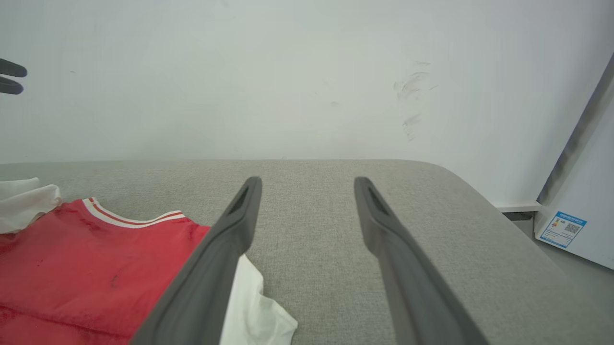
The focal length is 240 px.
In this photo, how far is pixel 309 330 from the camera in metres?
0.185

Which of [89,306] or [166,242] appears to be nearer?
[89,306]

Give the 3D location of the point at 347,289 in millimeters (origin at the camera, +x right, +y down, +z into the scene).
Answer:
(38, 112, 217)

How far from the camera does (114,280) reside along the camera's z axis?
0.626ft

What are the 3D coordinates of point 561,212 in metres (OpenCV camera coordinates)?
(0.741, 0.125, 0.637)

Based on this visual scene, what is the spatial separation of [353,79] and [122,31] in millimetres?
548

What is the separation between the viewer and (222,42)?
53.0cm

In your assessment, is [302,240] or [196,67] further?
[196,67]

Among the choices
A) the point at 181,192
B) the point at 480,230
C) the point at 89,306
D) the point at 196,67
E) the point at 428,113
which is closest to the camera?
the point at 89,306

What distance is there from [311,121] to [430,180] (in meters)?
0.333

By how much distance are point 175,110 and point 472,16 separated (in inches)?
29.73

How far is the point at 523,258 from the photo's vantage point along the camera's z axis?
0.836 ft

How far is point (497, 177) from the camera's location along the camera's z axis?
0.730 m

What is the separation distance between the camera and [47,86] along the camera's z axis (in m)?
0.556

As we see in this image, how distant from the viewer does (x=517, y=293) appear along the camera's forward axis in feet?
0.708

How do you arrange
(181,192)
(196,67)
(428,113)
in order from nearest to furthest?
(181,192), (196,67), (428,113)

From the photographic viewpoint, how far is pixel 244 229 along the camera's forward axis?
3.29 inches

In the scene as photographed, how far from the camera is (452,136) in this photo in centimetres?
65.7

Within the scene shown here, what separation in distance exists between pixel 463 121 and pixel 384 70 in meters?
0.275

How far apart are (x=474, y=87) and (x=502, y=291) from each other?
56.2 centimetres

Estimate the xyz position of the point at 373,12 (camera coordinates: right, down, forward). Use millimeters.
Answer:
(151, -351, 513)

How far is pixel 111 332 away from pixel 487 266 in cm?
34.6
